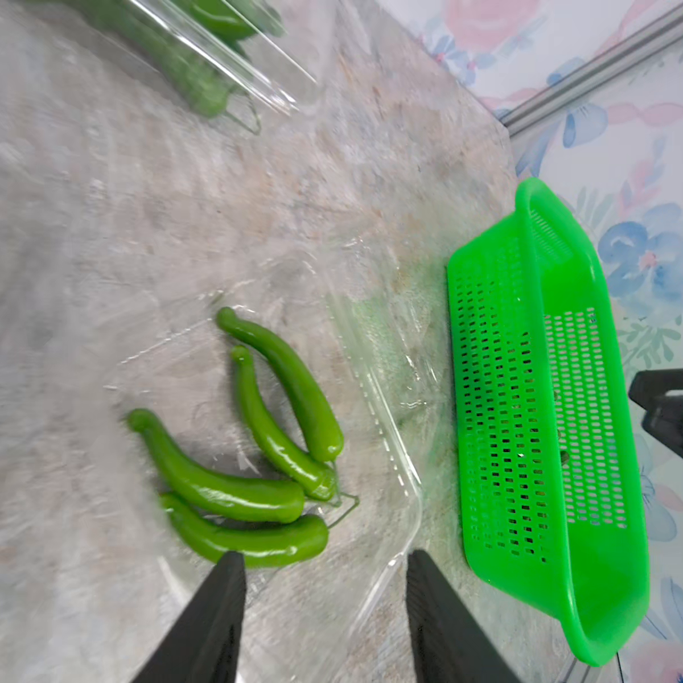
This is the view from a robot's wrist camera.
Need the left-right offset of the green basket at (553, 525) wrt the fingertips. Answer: 16.0 centimetres to the right
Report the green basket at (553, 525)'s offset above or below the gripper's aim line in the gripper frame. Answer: 13.8 centimetres down
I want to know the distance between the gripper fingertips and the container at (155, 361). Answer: 13.6 centimetres
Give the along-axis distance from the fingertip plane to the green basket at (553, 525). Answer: 12.5 centimetres
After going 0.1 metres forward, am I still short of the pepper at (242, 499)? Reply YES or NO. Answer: NO
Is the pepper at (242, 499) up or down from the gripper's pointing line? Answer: down
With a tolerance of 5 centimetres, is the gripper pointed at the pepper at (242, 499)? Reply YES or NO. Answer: NO
